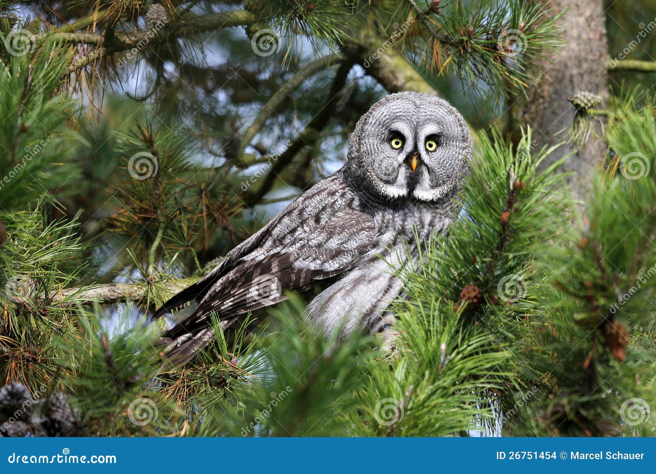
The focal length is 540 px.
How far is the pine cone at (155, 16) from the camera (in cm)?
360.0
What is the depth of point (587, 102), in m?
4.145
